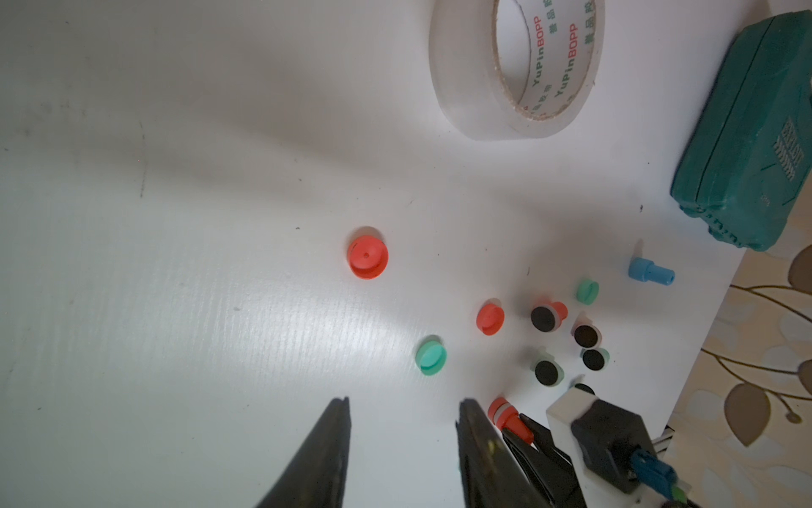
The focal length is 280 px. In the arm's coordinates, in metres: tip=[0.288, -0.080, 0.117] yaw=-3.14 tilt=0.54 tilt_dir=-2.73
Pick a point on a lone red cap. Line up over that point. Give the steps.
Lone red cap: at (368, 258)
Spot straight below the gripper: (328, 297)
Gap right in the image ~ 0.028 m
Gap up in the image ~ 0.022 m
Image right, in the arm's axes = (cos(yaw), sin(yaw)) = (cos(-3.14), sin(-3.14)) = (-1.000, -0.002)
Image up, in the arm's axes = (-sin(yaw), cos(yaw)) = (0.002, -1.000)
Move = gap right * image right + gap up * image up = 0.028 * (-1.000, -0.002) + 0.022 * (0.002, -1.000) = (-0.028, -0.022) m
Goal = tip + move = (0.288, -0.080) + (-0.028, -0.022) = (0.260, -0.102) m
Distance to move = sqrt((-0.028)**2 + (-0.022)**2) = 0.036 m
Lined up before the move (within 0.02 m)? 0.036 >= 0.02, so no
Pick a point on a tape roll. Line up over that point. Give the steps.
Tape roll: at (513, 66)
Spot straight below the gripper: (328, 297)
Gap right in the image ~ 0.139 m
Gap up in the image ~ 0.141 m
Image right, in the arm's axes = (cos(yaw), sin(yaw)) = (cos(-3.14), sin(-3.14)) = (-1.000, -0.002)
Image up, in the arm's axes = (-sin(yaw), cos(yaw)) = (0.002, -1.000)
Move = gap right * image right + gap up * image up = 0.139 * (-1.000, -0.002) + 0.141 * (0.002, -1.000) = (-0.139, -0.141) m
Goal = tip + move = (0.288, -0.080) + (-0.139, -0.141) = (0.149, -0.221) m
Distance to move = sqrt((-0.139)**2 + (-0.141)**2) = 0.198 m
Lined up before the move (within 0.02 m)? 0.198 >= 0.02, so no
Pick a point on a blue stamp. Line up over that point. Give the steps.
Blue stamp: at (649, 269)
Spot straight below the gripper: (328, 297)
Gap right in the image ~ 0.369 m
Gap up in the image ~ -0.032 m (measured parallel to the ground, though from here the point appears above the landing spot)
Image right, in the arm's axes = (cos(yaw), sin(yaw)) = (cos(-3.14), sin(-3.14)) = (-1.000, -0.002)
Image up, in the arm's axes = (-sin(yaw), cos(yaw)) = (0.002, -1.000)
Move = gap right * image right + gap up * image up = 0.369 * (-1.000, -0.002) + (-0.032) * (0.002, -1.000) = (-0.369, 0.031) m
Goal = tip + move = (0.288, -0.080) + (-0.369, 0.031) = (-0.081, -0.049) m
Distance to move = sqrt((-0.369)**2 + 0.031**2) = 0.370 m
Lined up before the move (within 0.02 m)? 0.370 >= 0.02, so no
